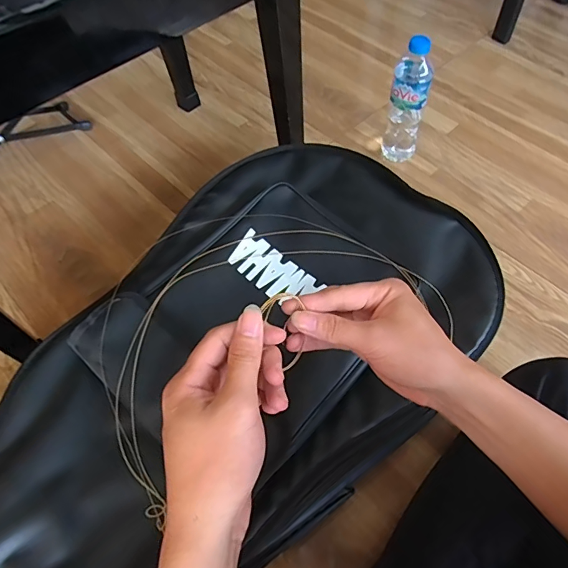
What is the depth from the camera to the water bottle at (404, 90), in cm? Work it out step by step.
Edge pixels: (421, 34), (396, 161)
Physical size parallel to the image plane ≈ 22.4 cm
Size in pixels = sqrt((421 - 396)^2 + (161 - 34)^2) = 129 px
Focal length ≈ 430 px
Depth = focal length * physical size / size in pixels = 430 * 22.4 / 129 = 74.7 cm
